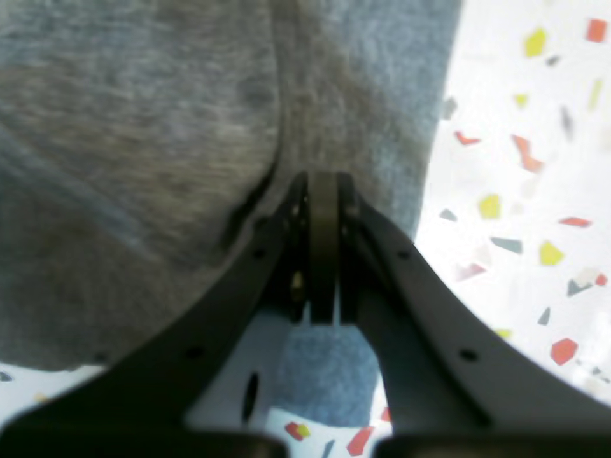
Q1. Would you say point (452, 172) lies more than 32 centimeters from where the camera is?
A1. no

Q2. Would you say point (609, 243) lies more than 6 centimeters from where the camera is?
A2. yes

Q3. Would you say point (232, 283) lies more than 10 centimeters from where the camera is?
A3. no

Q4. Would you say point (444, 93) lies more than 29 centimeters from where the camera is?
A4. no

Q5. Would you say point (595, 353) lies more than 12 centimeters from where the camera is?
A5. yes

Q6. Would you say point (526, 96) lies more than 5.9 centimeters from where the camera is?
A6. yes

